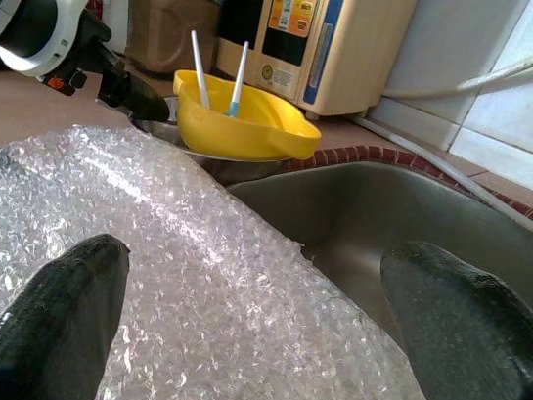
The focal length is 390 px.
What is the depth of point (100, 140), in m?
0.285
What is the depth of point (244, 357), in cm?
15.6
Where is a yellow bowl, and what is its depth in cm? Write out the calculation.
Location: (269, 131)
Opposite edges: (178, 107), (316, 143)
Size in the image = sqrt((316 - 178)^2 + (143 - 107)^2) = 143 px
Physical size ≈ 11.9 cm
Depth = focal length * physical size / size in the image = 390 * 11.9 / 143 = 32.5 cm
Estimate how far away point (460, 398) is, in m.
0.072
